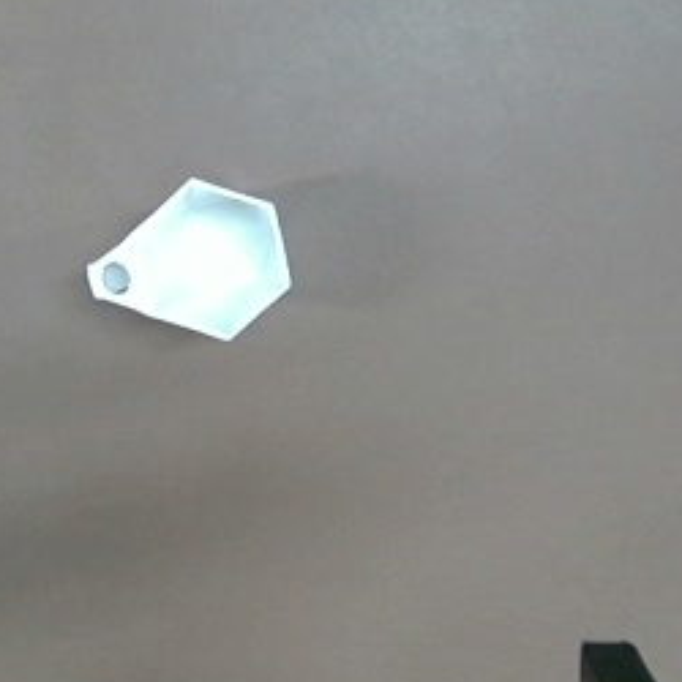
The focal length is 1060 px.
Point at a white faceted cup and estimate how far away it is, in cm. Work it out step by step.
Position in the image: (197, 263)
Opposite edges: (130, 234), (291, 286)
Apparent span = √((291 − 130)² + (286 − 234)²) = 169 px
Actual span ≈ 10.0 cm
Distance from the camera = focal length × actual span ÷ apparent span = 1060 × 10.0 ÷ 169 = 62.7 cm
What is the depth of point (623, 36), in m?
0.640
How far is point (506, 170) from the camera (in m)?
0.651
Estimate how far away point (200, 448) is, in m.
0.674
